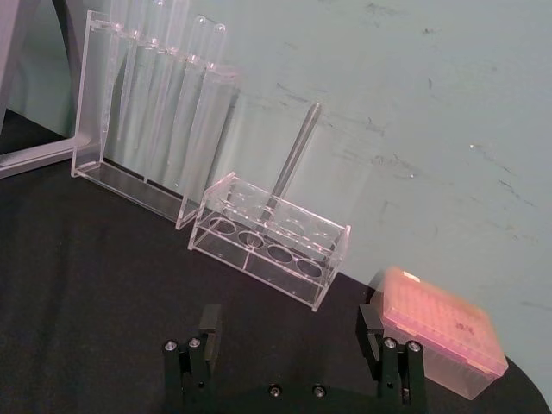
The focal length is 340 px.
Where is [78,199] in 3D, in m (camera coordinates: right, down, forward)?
(-0.219, -0.008, 0.378)

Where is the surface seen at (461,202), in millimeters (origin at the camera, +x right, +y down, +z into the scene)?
(206, -5, 370)

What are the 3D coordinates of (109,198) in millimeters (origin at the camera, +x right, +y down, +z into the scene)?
(-194, -10, 400)

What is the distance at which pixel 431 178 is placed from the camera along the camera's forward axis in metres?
0.370

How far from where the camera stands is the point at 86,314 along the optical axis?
26.3 cm

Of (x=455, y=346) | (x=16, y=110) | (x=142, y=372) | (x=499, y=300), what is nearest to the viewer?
(x=142, y=372)

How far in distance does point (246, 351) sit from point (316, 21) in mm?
326

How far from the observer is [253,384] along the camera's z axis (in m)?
0.266

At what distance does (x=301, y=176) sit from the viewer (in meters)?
0.415

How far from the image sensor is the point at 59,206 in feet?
1.170

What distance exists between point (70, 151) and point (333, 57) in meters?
0.348

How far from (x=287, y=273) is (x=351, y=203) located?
11.4 centimetres

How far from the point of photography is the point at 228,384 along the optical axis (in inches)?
10.16

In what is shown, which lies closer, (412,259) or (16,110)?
(412,259)

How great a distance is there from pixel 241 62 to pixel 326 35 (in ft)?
0.322

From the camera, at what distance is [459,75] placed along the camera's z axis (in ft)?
1.071

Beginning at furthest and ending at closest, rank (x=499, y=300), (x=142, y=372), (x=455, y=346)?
(x=499, y=300)
(x=455, y=346)
(x=142, y=372)

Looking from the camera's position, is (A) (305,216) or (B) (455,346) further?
(A) (305,216)

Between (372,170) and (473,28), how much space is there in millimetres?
161

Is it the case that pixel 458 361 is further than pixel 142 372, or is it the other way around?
pixel 458 361

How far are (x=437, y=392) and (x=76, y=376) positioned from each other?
31.7cm

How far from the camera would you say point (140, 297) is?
0.965ft

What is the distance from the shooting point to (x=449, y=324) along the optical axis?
340mm
